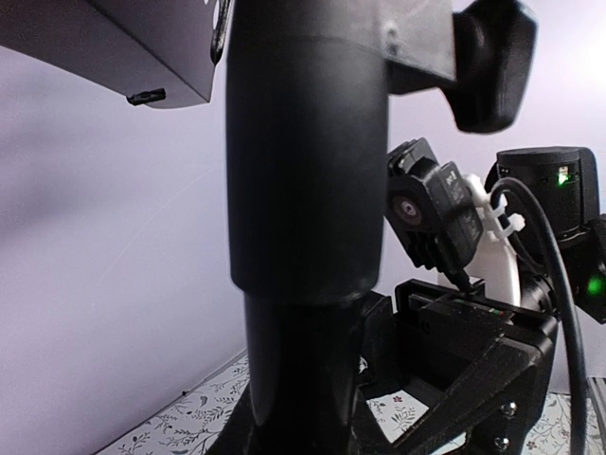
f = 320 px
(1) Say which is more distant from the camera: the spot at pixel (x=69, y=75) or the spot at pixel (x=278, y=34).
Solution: the spot at pixel (x=69, y=75)
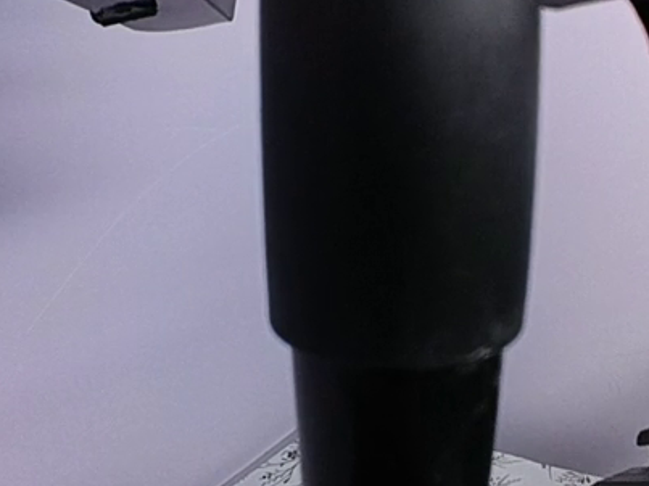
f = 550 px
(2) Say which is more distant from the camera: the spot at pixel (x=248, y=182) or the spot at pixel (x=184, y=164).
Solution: the spot at pixel (x=248, y=182)
